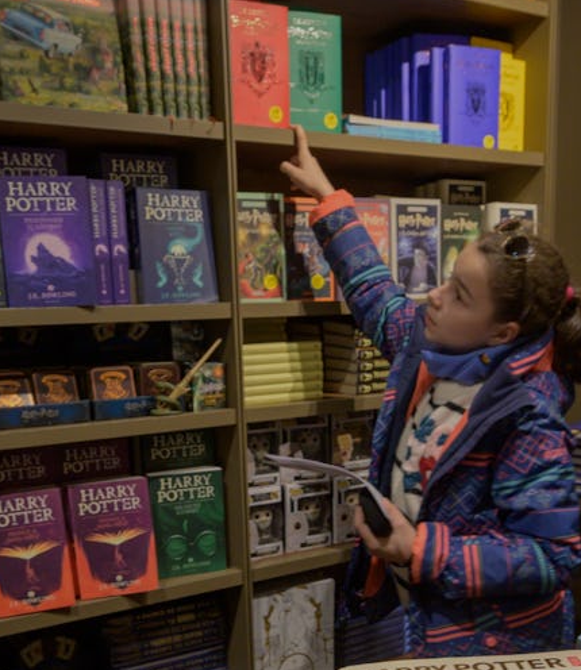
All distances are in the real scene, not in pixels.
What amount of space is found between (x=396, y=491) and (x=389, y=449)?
10 cm

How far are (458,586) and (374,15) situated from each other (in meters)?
1.68

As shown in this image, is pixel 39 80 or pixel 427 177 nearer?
pixel 39 80

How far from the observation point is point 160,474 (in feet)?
6.62

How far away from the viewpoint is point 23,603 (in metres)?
1.83

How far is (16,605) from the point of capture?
71.8 inches

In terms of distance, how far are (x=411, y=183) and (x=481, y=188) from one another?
26 cm

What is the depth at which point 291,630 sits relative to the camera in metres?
2.17

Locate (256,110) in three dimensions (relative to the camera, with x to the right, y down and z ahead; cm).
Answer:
(-7, -53, 211)

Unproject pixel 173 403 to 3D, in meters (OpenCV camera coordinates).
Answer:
(-0.27, 0.17, 2.00)

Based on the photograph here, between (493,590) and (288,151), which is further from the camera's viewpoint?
(288,151)

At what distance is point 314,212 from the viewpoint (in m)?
2.12

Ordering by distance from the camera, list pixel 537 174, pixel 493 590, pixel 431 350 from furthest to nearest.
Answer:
pixel 537 174, pixel 431 350, pixel 493 590

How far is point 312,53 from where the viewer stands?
7.24 feet

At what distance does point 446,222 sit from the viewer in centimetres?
241

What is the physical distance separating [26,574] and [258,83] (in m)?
1.26

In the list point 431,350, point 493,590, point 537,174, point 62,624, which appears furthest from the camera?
point 537,174

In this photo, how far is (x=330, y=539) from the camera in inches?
88.1

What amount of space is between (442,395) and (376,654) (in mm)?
1054

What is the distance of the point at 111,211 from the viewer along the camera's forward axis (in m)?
1.96

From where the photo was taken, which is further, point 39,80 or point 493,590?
point 39,80

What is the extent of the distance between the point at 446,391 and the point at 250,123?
0.84 meters

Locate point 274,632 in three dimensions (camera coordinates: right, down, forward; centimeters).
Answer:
(-4, 79, 214)
